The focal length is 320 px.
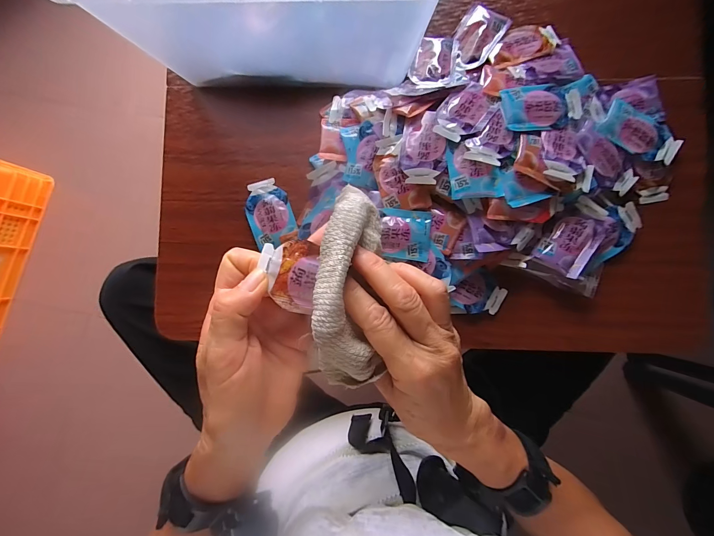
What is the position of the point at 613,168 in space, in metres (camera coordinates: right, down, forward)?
(0.252, -0.097, 0.312)

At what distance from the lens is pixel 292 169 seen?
0.351 meters

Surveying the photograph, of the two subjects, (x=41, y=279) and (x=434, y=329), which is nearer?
(x=434, y=329)

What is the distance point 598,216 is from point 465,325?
16.7 centimetres

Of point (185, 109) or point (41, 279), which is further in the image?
point (41, 279)

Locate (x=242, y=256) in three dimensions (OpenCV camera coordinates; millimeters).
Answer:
(-75, -7, 208)

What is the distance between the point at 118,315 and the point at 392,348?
0.400 metres

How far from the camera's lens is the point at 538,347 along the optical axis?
0.330 meters

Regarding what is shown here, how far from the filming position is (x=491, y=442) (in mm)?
240

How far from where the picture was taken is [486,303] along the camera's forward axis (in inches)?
12.80

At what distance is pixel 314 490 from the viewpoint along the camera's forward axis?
0.321 m

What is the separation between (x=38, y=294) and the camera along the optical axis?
1494mm

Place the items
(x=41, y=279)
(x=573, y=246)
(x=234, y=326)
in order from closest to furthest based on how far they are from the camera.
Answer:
1. (x=234, y=326)
2. (x=573, y=246)
3. (x=41, y=279)

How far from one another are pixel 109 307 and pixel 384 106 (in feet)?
1.373

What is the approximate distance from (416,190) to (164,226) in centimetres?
27.9

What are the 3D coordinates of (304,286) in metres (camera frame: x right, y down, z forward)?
(-0.035, 0.012, 0.208)

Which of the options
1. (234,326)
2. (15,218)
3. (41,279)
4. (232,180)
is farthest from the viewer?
(41,279)

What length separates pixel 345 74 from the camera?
1.109 feet

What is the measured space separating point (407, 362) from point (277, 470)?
0.263 metres

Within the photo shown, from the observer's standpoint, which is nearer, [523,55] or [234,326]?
[234,326]

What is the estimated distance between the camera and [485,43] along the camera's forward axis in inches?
13.21

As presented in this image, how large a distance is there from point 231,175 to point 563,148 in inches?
13.39

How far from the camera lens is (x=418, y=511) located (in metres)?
0.257
